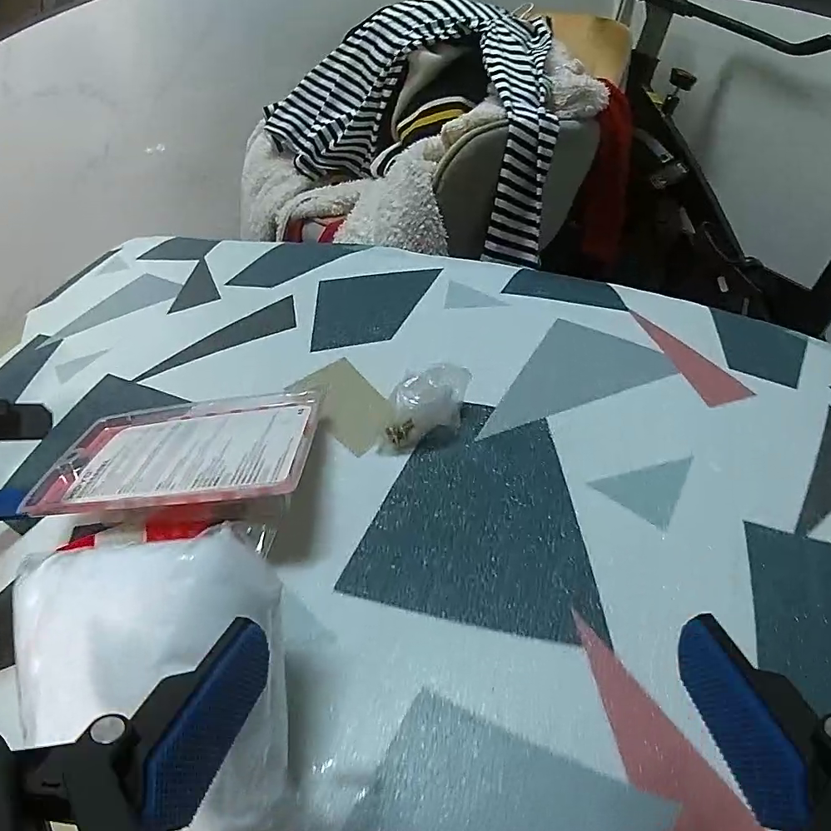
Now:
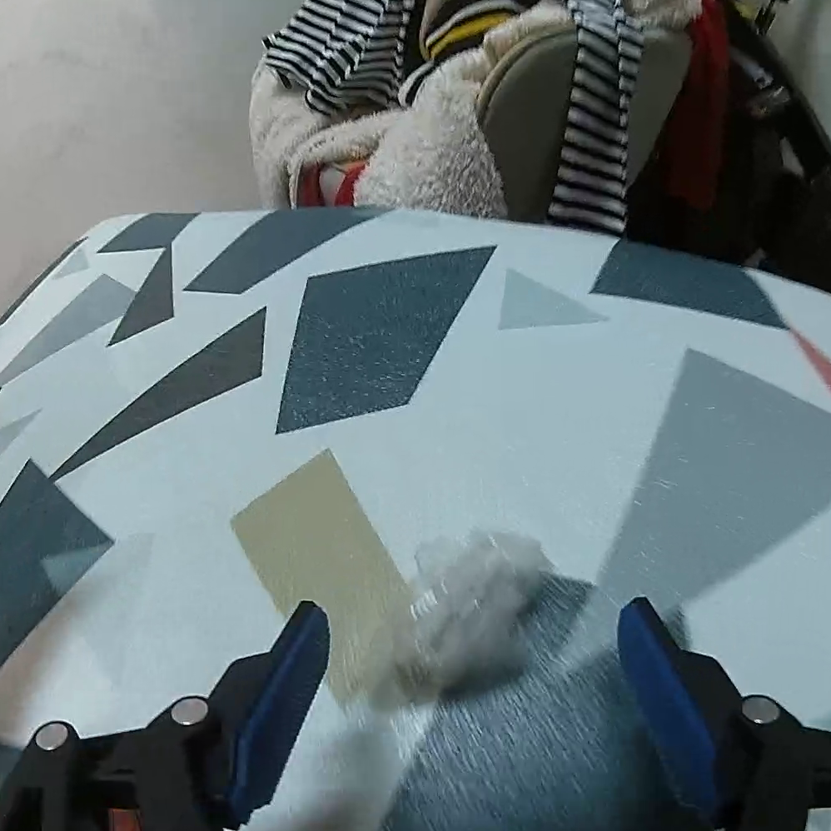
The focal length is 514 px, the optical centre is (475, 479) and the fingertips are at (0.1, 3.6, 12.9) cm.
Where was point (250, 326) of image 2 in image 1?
[283, 304]
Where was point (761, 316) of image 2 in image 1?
[611, 305]
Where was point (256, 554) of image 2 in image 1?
[303, 400]
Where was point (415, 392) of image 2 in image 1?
[395, 334]
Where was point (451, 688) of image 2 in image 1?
[420, 442]
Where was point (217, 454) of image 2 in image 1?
[270, 361]
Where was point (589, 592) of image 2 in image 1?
[493, 410]
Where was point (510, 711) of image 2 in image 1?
[452, 455]
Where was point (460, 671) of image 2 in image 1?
[425, 432]
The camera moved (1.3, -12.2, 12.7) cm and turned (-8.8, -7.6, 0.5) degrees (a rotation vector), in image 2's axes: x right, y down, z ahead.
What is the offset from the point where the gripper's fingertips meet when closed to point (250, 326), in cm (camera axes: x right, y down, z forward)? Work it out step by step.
Match in image 1: (283, 304)
Lens distortion: too large to triangulate
Depth by eye ~ 25.6 cm
Right of the camera ~ -12.5 cm
Down from the camera ~ -8.5 cm
From the fingertips = (right, down, depth) - fingertips = (-12.5, -8.5, 25.6) - (0.1, 3.6, 12.9) = (-12.6, -12.1, 12.7) cm
Between the fingers? no
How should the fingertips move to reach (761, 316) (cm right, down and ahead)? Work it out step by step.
Match in image 1: (611, 305)
Lens distortion: noticeable, but triangulation still works here
With the camera's turn undone = (611, 305) rotated by (8.8, 7.6, -0.5) degrees = (698, 199)
Disparity in y = 199 - 316 = -117 px
Pixels from centre = 199 - 479 = -280 px
Depth = (focal length * move down - pixels from centre * move ahead) / disparity = (514 * (-12.2) - (-280) * 12.7) / (-117) = (-6270.8 - (-3556)) / (-117) = -2714.8 / (-117) = 23.2 cm
Right of the camera ~ 15.2 cm
Down from the camera ~ -8.6 cm
From the fingertips = (right, down, depth) - fingertips = (15.2, -8.6, 23.2) - (0.1, 3.6, 12.9) = (15.1, -12.2, 10.3) cm
Between the fingers? no
